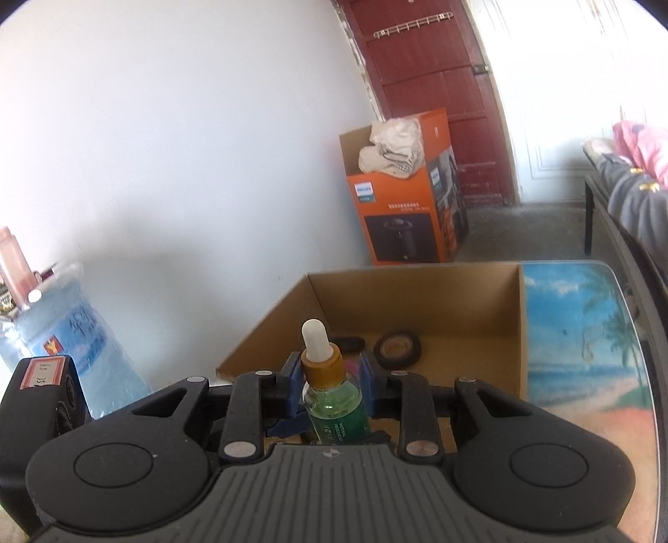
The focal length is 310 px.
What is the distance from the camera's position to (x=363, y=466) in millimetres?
51

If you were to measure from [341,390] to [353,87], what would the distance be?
195.6cm

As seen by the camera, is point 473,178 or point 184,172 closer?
point 184,172

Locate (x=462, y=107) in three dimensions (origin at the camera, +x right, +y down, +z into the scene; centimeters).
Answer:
(79.8, -107.3, 156.6)

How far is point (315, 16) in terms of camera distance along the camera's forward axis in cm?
131.4

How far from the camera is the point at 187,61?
31.43 inches

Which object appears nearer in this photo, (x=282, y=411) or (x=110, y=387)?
(x=282, y=411)

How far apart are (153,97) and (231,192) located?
1.452 feet

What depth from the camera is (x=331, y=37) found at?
4.754ft

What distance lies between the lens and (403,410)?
0.072 metres

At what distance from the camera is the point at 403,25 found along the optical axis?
4.563 feet

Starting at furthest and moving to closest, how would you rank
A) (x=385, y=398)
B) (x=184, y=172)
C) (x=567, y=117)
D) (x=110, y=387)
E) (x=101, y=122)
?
(x=567, y=117), (x=184, y=172), (x=101, y=122), (x=110, y=387), (x=385, y=398)

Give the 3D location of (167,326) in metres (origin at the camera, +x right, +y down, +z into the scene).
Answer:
(-0.494, 0.128, 0.835)

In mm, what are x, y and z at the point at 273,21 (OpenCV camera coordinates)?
(-280, -1252, 1076)

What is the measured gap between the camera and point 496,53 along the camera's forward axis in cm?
124.0

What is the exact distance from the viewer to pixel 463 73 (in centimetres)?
142.5

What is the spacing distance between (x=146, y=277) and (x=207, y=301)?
22.8 cm

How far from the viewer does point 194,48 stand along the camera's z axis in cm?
80.7

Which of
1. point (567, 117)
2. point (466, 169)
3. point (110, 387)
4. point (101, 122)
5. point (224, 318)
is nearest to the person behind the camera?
point (110, 387)

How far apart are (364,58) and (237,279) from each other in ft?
5.493

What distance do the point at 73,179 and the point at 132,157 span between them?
0.638 ft

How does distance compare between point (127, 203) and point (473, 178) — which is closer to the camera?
point (127, 203)

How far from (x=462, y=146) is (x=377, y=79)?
0.713 metres
